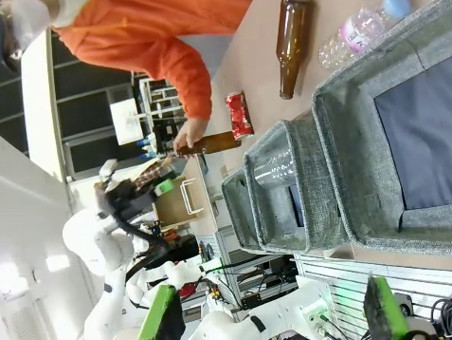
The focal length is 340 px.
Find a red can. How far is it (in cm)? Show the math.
Pixel: (235, 101)
Edges: (233, 93), (244, 137)
Apparent size = √((244 - 233)² + (137 - 93)²) = 45 px
Real size ≈ 12.5 cm
Distance = focal length · real size / apparent size = 340 · 12.5 / 45 = 94.4 cm
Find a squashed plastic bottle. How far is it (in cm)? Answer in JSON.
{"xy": [368, 24], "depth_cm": 36.0}
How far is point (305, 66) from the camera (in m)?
0.594
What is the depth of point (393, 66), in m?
0.382
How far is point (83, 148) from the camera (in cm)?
547.0
